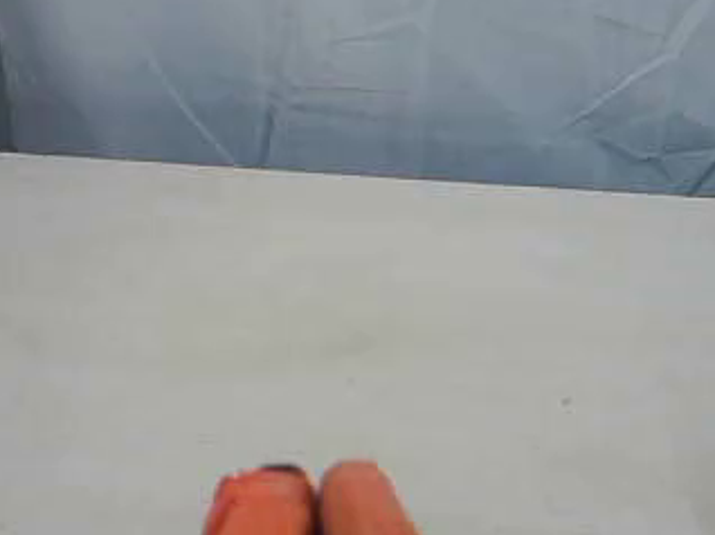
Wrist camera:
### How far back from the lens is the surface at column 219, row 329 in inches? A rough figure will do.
Approx. 21 in.

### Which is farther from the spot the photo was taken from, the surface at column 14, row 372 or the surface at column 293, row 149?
The surface at column 293, row 149.

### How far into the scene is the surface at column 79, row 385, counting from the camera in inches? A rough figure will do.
Approx. 19 in.

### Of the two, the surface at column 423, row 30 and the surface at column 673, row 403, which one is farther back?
The surface at column 423, row 30.

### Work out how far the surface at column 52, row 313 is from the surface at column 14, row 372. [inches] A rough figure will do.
Approx. 2 in.

